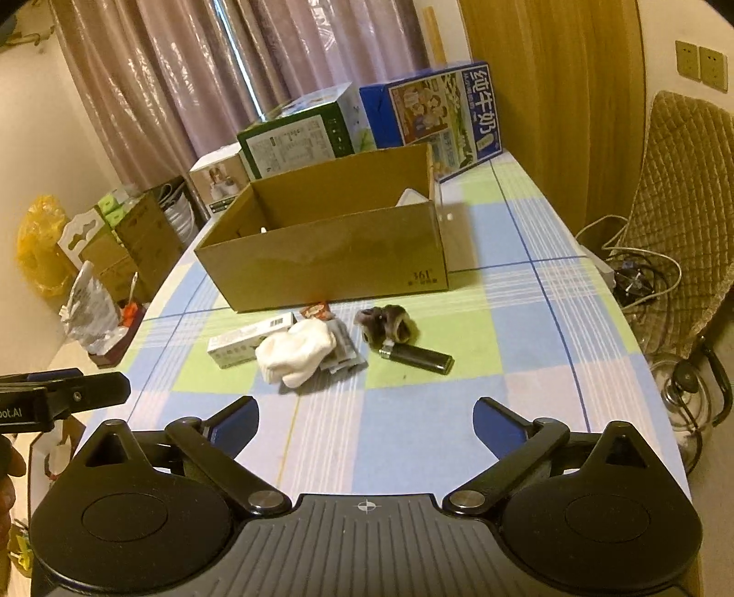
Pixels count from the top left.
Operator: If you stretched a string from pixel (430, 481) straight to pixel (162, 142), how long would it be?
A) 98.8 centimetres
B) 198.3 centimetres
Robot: B
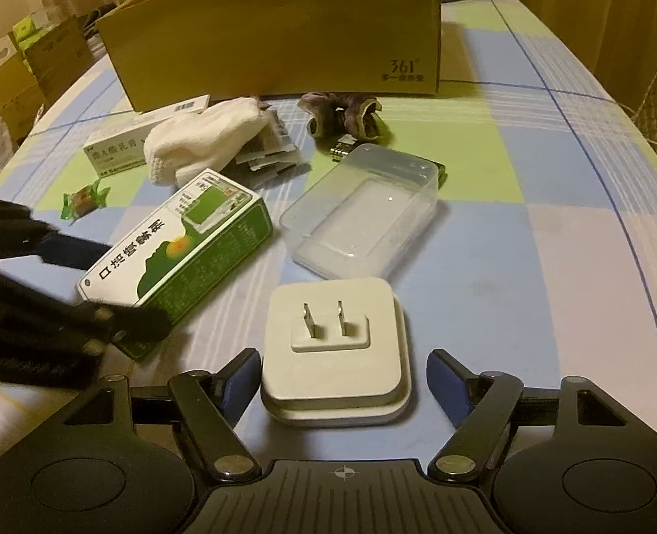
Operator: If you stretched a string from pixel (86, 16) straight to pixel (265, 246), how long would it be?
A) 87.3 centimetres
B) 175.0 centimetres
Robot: B
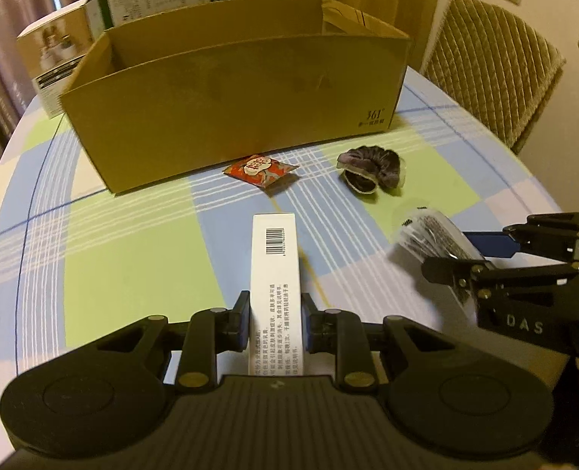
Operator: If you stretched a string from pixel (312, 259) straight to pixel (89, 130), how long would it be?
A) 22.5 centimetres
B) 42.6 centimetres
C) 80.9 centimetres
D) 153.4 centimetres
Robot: A
